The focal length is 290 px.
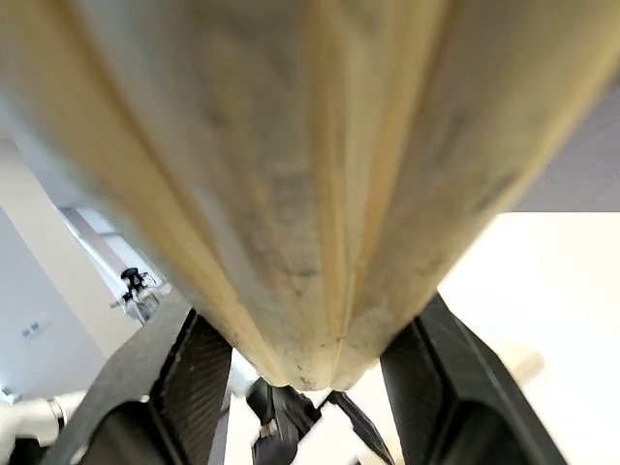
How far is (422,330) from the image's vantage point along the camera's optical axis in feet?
0.202

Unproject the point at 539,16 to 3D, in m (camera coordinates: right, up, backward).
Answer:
(0.025, 0.025, -0.031)

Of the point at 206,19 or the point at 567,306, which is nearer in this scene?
the point at 206,19

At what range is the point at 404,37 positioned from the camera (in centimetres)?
3.1

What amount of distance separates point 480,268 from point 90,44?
546 mm

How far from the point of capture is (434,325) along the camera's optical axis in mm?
62

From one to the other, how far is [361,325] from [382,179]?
0.036 meters

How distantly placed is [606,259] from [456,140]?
462mm

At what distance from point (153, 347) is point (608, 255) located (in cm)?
49.1

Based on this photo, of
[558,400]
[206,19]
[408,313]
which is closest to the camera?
[206,19]

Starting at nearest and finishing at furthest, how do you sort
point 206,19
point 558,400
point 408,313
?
1. point 206,19
2. point 408,313
3. point 558,400

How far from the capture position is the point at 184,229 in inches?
1.87

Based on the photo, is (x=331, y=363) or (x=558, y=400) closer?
(x=331, y=363)

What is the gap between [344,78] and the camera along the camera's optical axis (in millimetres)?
33

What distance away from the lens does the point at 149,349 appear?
2.34 inches

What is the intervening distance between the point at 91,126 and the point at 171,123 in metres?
0.010

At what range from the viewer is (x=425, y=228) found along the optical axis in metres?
0.047

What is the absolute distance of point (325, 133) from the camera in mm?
37

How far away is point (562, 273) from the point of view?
1.229 feet

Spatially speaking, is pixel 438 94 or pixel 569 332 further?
pixel 569 332

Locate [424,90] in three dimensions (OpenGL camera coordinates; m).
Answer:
(0.014, 0.019, -0.035)

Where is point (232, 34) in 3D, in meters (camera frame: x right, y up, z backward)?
(-0.008, 0.022, -0.031)

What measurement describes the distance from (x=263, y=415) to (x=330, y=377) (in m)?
0.247
